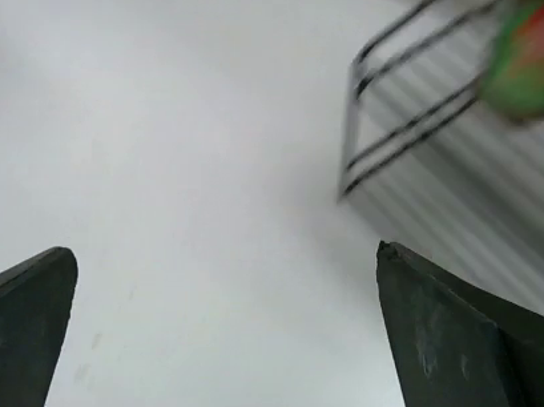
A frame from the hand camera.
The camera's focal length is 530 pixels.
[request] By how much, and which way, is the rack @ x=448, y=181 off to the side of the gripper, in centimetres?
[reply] right: 18.5
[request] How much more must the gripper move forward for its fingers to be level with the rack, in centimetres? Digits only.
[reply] 21.6
